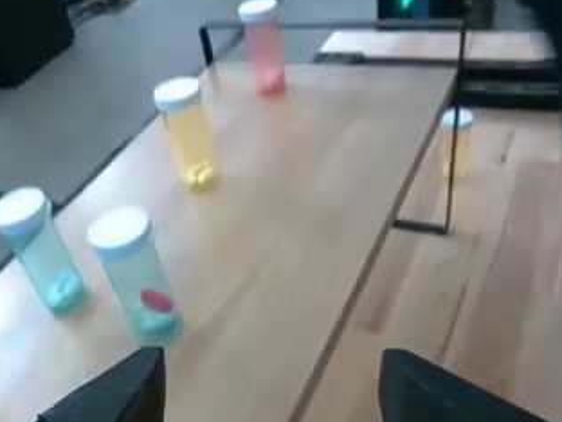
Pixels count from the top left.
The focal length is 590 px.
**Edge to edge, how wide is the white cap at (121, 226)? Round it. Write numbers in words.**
Three centimetres.

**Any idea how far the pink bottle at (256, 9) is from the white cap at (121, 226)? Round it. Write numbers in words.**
Twenty-three centimetres.

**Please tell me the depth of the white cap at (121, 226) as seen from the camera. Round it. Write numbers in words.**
Twenty-four centimetres.

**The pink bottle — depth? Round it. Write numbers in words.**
Thirty-nine centimetres.

